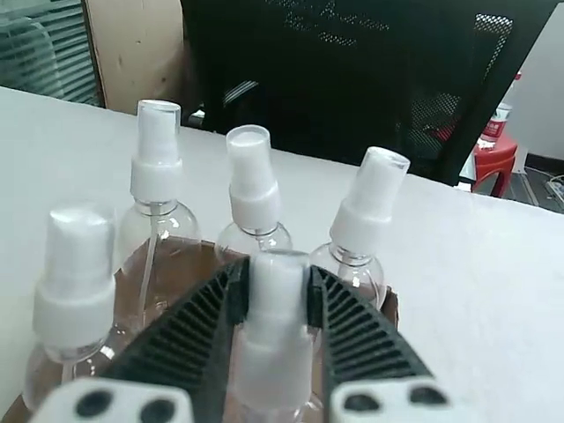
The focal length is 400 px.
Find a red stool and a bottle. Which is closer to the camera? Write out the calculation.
Red stool: at (494, 160), depth ≈ 111.7 cm
Bottle: at (159, 238), depth ≈ 18.3 cm
Comparison: 18.3 < 111.7
Answer: bottle
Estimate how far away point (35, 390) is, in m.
0.129
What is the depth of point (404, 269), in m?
0.325
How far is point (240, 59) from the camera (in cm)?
57.2
